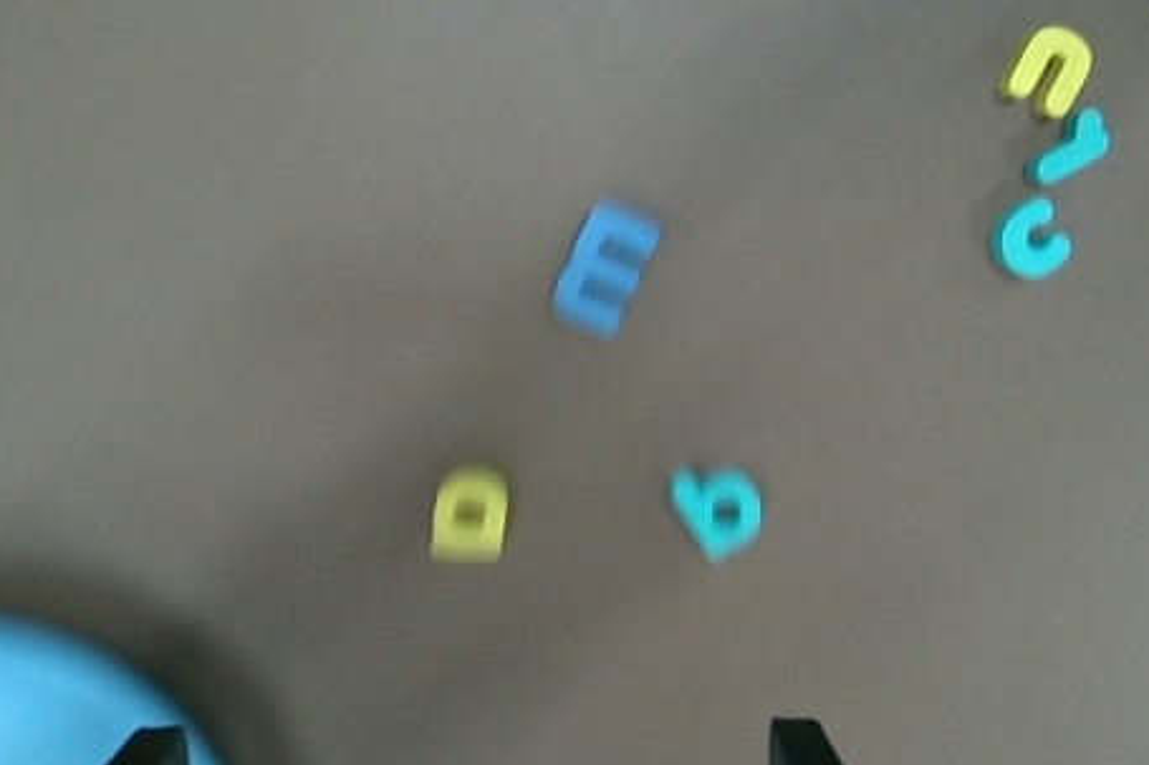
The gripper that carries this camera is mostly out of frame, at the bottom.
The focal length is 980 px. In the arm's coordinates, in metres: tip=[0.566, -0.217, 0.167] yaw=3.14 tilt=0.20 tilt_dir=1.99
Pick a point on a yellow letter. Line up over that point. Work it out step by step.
Yellow letter: pixel (468, 513)
Spot straight below the gripper: (472, 423)
Gap right in the picture ~ -0.003 m
Gap up in the picture ~ -0.033 m
Picture right, in the arm's axes = (cos(yaw), sin(yaw)) = (cos(3.14), sin(3.14)) = (-1.000, 0.002)
Picture up, in the arm's axes = (-sin(yaw), cos(yaw)) = (-0.002, -1.000)
Move = gap right * picture right + gap up * picture up = -0.003 * (-1.000, 0.002) + (-0.033) * (-0.002, -1.000) = (0.003, 0.033) m
Target = tip + move = (0.566, -0.217) + (0.003, 0.033) = (0.569, -0.184) m
Length of the move = sqrt(0.003**2 + 0.033**2) = 0.033 m
Already lined up (within 0.02 m)? 0.033 >= 0.02, so no
